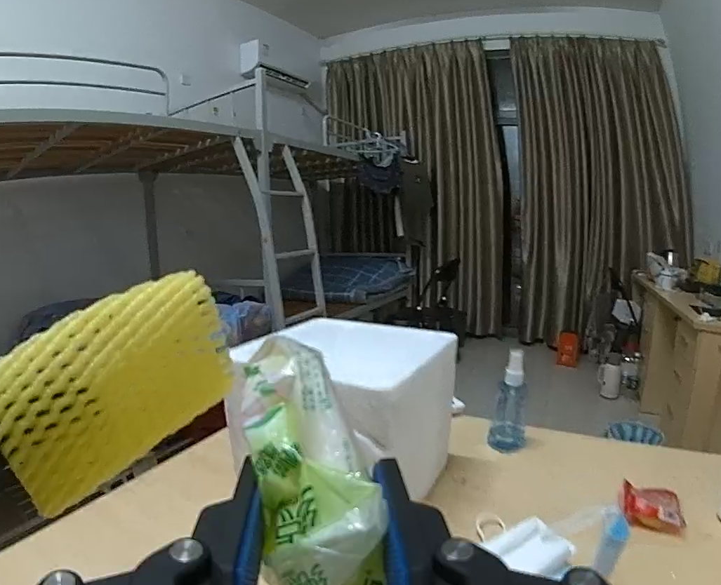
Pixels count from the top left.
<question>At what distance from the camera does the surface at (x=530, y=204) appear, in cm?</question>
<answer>333.0 cm</answer>
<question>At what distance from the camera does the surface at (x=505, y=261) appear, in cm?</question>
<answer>369.7 cm</answer>
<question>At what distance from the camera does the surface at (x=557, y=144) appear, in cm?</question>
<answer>312.0 cm</answer>
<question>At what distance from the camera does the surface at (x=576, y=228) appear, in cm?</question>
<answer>315.1 cm</answer>
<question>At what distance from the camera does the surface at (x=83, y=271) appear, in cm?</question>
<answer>204.7 cm</answer>
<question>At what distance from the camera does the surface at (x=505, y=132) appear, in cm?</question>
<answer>353.6 cm</answer>
